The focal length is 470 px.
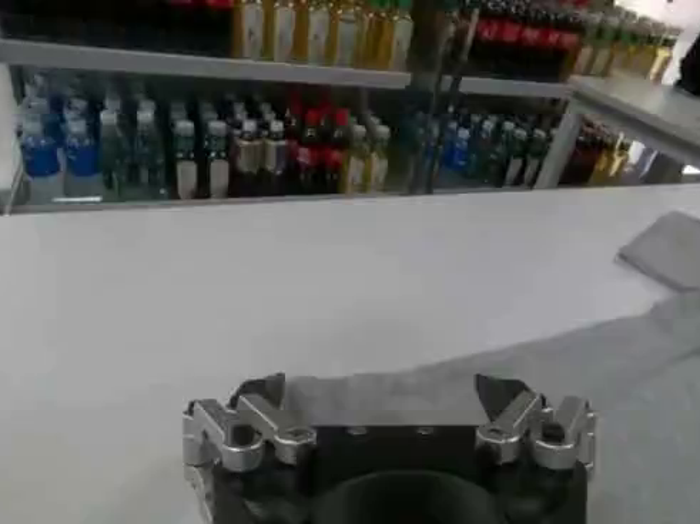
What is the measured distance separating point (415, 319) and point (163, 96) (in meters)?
1.092

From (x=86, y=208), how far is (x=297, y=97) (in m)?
0.579

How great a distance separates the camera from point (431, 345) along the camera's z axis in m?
0.287

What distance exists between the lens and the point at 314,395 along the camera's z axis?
0.242 meters

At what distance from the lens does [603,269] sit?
40.0cm

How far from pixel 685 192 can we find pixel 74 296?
687 millimetres

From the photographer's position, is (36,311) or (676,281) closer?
(36,311)

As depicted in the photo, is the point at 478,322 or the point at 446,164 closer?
the point at 478,322

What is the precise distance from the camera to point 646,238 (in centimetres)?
46.1

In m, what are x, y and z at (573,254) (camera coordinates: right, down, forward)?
(0.198, -0.007, 0.412)

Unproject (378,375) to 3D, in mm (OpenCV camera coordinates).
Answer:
(16, 63, 260)

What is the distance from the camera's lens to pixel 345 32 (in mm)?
1091

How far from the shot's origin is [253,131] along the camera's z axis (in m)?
1.126

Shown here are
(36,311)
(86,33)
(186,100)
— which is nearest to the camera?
(36,311)

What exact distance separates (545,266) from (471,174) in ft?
3.720

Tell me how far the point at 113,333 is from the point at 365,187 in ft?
3.678

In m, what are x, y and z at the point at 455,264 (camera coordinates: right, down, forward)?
(0.083, 0.002, 0.367)

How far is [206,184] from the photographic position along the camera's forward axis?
1.161 m

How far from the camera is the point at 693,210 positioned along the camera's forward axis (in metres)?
0.552

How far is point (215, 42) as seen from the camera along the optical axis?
102.3cm

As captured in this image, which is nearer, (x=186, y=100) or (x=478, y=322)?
(x=478, y=322)

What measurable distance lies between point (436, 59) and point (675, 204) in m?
0.718

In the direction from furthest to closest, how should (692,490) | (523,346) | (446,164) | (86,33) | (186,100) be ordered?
(446,164), (186,100), (86,33), (523,346), (692,490)
